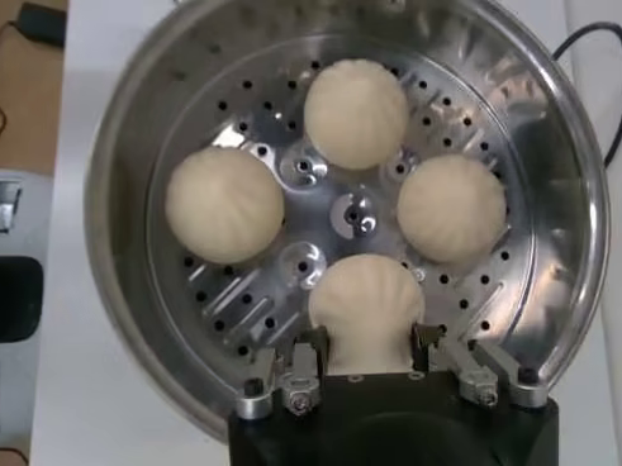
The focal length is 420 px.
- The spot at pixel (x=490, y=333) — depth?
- about 28.6 cm
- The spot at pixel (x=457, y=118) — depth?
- about 31.1 cm
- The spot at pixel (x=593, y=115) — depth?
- about 46.6 cm
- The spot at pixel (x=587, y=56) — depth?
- about 47.7 cm
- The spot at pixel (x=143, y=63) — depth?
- about 23.9 cm
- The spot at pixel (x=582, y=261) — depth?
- about 24.5 cm
